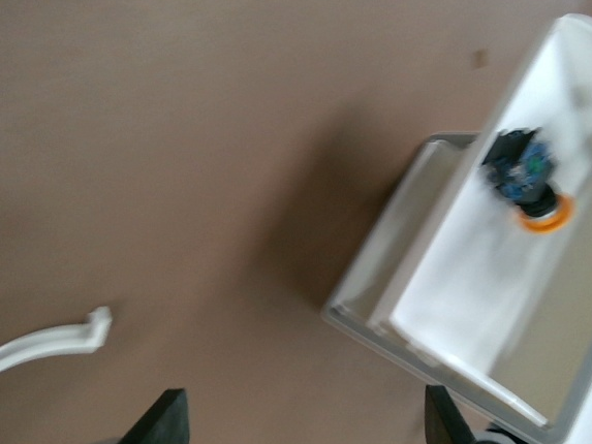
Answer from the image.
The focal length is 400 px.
Seen from the wrist camera, the white curved clip near (69, 339) is offset from the fingertips by 20.0 centimeters left.
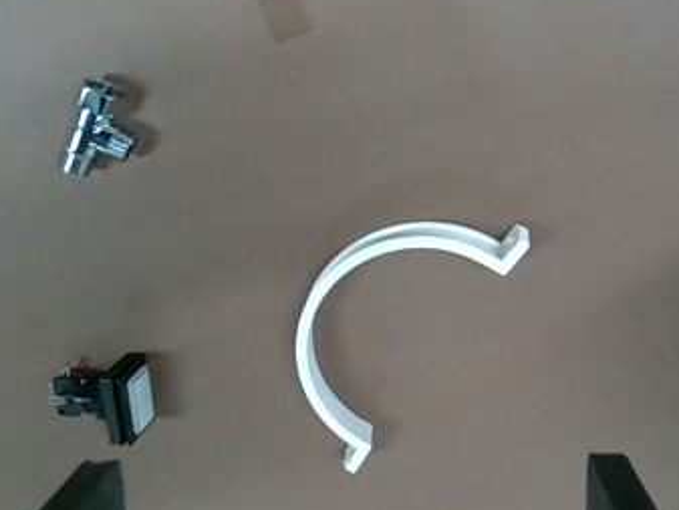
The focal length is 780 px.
Seen from the wrist camera, the silver fitting near (95, 136) is offset from the fingertips by 17.3 centimeters left.
